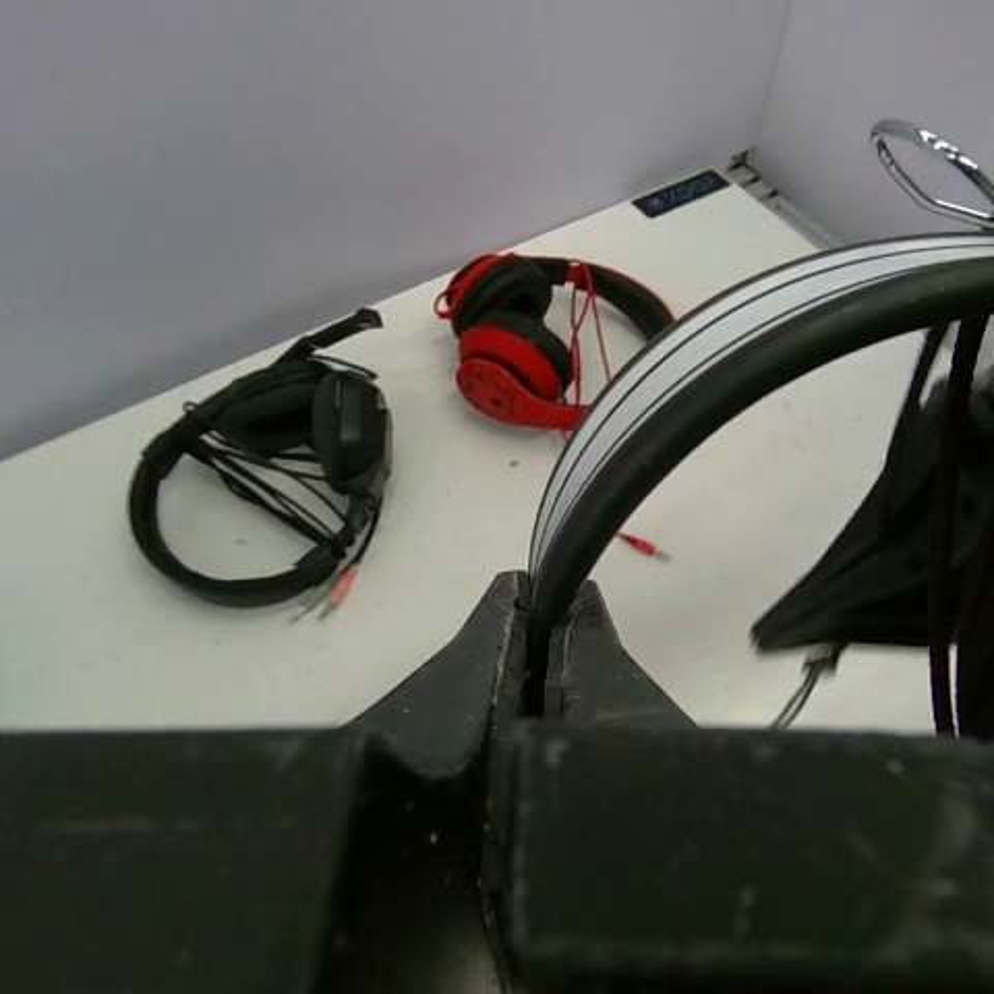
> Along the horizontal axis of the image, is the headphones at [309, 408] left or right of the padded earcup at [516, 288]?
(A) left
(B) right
(A) left
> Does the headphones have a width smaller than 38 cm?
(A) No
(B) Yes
(B) Yes
